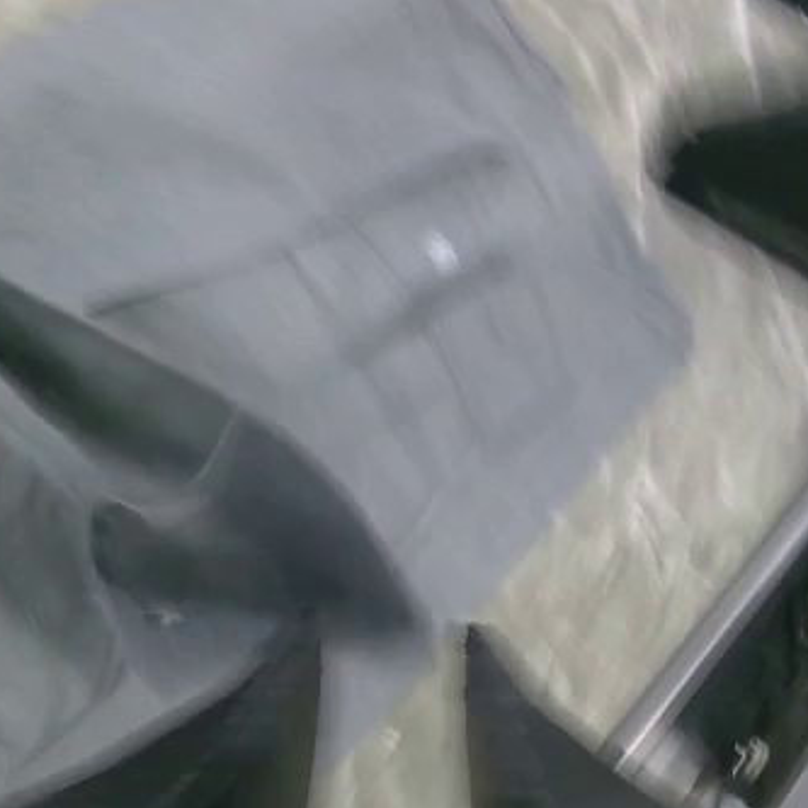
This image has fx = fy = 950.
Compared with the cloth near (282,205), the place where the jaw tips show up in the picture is lower.
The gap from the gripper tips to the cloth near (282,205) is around 24.3 centimeters.
